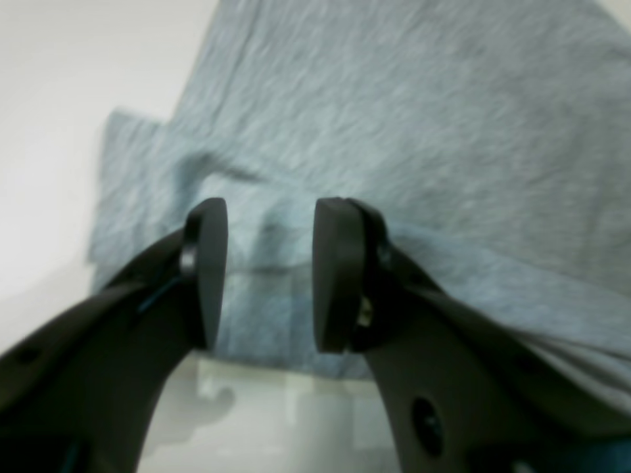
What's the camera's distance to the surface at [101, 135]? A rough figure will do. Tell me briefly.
152 mm from the camera.
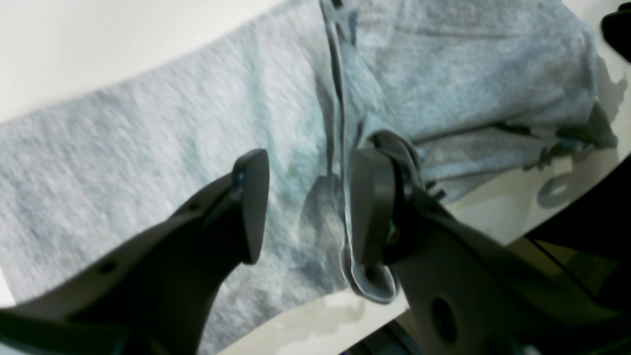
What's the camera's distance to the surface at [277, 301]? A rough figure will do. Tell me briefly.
187 mm from the camera.
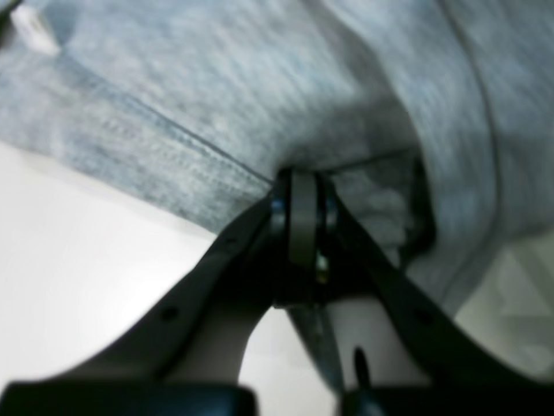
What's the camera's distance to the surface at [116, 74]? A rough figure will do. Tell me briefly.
116 mm from the camera.
